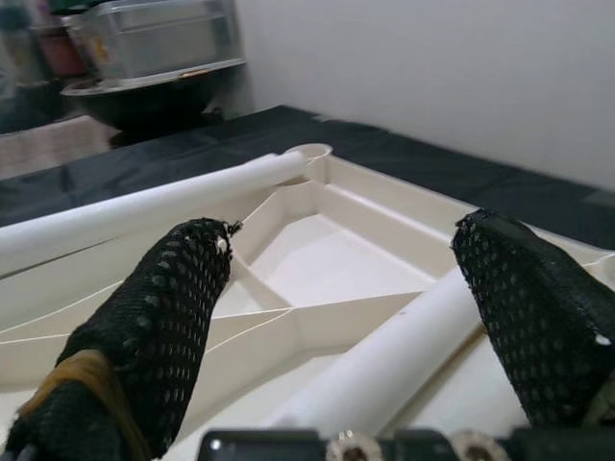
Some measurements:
depth of point (x=101, y=377)	5.4 centimetres
camera range gap point (x=401, y=157) over point (x=460, y=328)	27.8 centimetres
camera depth of point (x=77, y=21)	83.2 centimetres
dist point (x=101, y=377) to point (x=77, y=21)	101.9 centimetres
